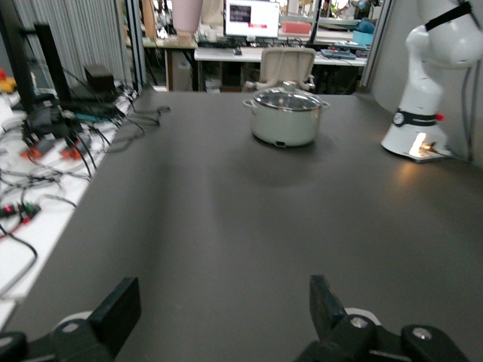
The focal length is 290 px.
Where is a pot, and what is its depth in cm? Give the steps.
Position in the image: (287, 112)
Edges: (250, 99), (318, 128)
Size in the image = √((318 - 250)² + (128 - 99)²) = 74 px
True size ≈ 25.6 cm
Distance = focal length × true size / size in the image = 290 × 25.6 / 74 = 100.3 cm
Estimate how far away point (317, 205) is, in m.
0.727
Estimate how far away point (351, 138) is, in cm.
109.0
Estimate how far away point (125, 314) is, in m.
0.135
